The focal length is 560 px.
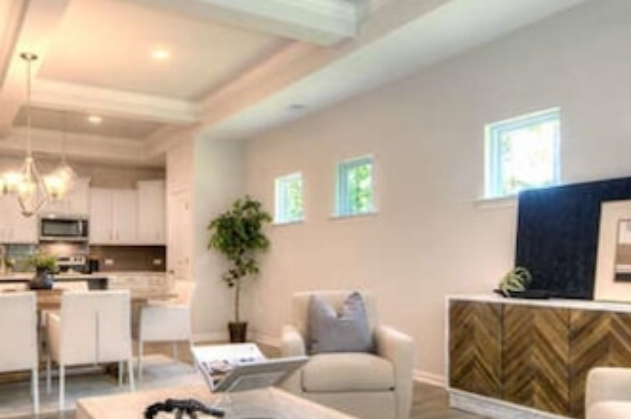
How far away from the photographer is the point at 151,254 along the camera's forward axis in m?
8.90

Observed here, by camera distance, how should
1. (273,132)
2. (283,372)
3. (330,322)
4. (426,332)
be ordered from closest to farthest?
(283,372)
(330,322)
(426,332)
(273,132)

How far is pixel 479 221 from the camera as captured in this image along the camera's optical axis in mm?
4495

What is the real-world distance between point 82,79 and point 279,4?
107 inches

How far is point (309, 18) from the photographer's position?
4204 mm

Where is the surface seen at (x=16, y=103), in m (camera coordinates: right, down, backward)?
(-3.16, -1.11, -5.67)

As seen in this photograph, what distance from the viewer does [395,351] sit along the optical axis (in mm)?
3351

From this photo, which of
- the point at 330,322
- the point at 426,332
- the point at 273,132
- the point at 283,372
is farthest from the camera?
the point at 273,132

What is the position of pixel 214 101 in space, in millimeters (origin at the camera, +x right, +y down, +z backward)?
(-1216, -1249, -6574)

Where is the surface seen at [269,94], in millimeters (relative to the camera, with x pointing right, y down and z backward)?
(-481, -1127, -5610)

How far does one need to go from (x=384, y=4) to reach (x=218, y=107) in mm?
2860

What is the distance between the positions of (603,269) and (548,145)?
1.01 m

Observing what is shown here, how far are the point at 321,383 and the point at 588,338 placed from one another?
156cm

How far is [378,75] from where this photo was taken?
16.8 ft

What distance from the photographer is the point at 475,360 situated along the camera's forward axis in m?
3.91

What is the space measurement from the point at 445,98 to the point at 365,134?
102 cm

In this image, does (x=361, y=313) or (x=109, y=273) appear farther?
(x=109, y=273)

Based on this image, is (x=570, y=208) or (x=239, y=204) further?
(x=239, y=204)

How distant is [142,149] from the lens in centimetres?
842

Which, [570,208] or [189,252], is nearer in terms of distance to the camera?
[570,208]

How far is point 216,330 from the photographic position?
286 inches

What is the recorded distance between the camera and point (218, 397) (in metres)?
2.29

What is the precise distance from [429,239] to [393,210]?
1.69 ft
